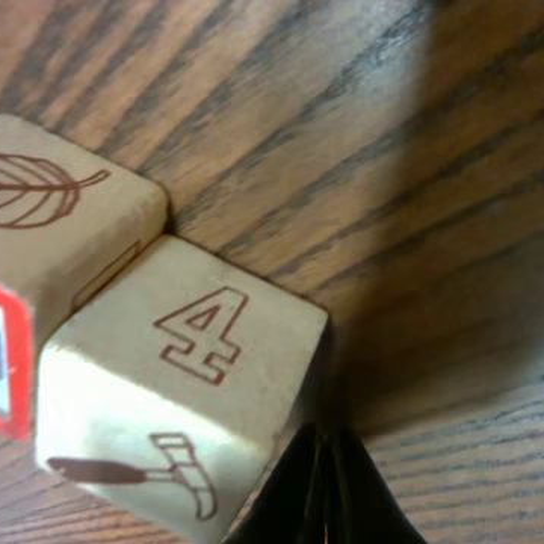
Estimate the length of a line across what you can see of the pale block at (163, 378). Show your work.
Physical size ≈ 2.9 cm
Endpoints: (60, 328), (277, 435)
Size in the image = sqrt((277 - 60)^2 + (435 - 328)^2) = 242 px
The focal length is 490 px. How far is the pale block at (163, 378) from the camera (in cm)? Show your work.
Distance from the camera = focal length * physical size / size in the image = 490 * 2.9 / 242 = 5.9 cm
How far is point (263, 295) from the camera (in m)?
0.076
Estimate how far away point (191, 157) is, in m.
0.073
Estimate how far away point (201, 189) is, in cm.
7.6
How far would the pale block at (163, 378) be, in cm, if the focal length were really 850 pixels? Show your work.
Distance from the camera = focal length * physical size / size in the image = 850 * 2.9 / 242 = 10.2 cm
